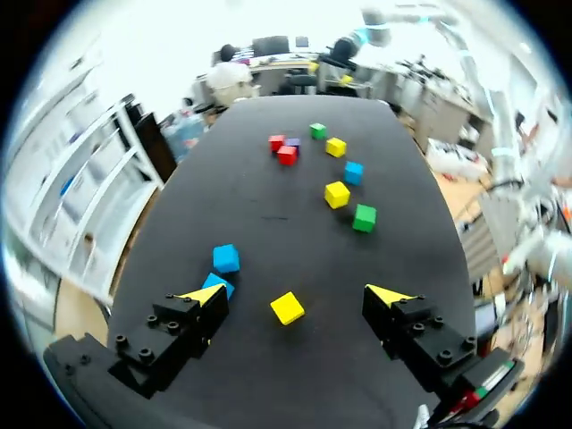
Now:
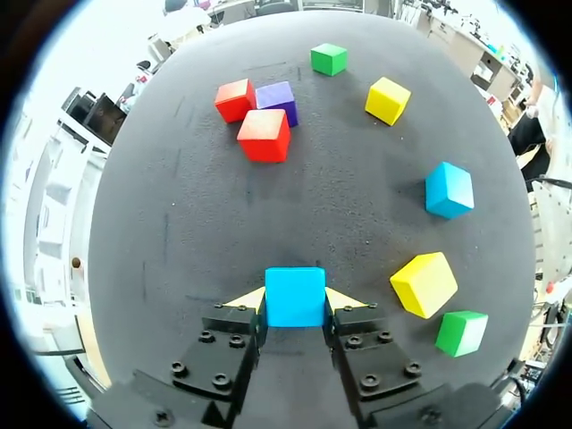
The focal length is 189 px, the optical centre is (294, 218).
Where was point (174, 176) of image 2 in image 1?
[245, 165]
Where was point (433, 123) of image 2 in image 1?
[360, 156]
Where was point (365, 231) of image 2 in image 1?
[317, 184]
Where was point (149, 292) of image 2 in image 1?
[219, 201]
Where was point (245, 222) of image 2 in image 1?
[275, 179]
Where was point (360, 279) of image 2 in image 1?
[313, 196]
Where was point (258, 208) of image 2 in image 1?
[281, 176]
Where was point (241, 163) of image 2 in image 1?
[276, 164]
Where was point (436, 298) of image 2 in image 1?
[338, 192]
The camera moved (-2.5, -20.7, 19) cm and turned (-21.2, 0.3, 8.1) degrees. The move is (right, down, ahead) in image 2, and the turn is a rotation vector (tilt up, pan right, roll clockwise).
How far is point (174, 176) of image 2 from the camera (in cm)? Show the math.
In image 1: (245, 165)
Lens distortion: too large to triangulate
Depth by eye ~ 15.6 cm
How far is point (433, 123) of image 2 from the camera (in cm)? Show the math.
In image 1: (360, 156)
Lens distortion: too large to triangulate
Depth by eye ~ 14.1 cm
